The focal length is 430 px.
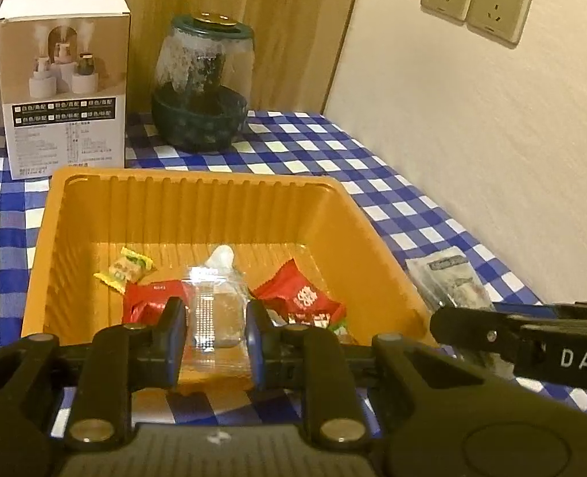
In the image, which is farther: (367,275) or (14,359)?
(367,275)

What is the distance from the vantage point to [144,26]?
49.1cm

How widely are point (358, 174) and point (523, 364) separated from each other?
48.4cm

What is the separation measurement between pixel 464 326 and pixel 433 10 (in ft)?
1.682

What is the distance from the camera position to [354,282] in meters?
0.374

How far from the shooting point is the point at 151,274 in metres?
0.351

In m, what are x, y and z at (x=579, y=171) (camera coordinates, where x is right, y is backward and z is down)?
(0.343, -0.418, -0.068)

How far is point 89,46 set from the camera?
347 mm

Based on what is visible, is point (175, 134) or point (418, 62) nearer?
point (175, 134)

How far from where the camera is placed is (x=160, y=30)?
0.506 metres

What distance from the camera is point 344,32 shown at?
0.680 meters

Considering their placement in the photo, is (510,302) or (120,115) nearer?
(120,115)

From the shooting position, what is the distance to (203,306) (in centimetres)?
15.8

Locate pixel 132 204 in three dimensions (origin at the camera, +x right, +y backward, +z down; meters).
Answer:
(-0.141, -0.357, -0.029)

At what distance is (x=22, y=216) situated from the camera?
1.167ft

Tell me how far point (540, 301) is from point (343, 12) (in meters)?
0.539

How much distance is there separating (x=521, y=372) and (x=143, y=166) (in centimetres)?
44.7

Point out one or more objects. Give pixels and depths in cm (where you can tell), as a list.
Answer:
- ribbed orange plastic tray [335,208]: 41.3 cm
- small clear-wrapped brown biscuit [214,319]
- yellow-green candy [125,270]: 32.8 cm
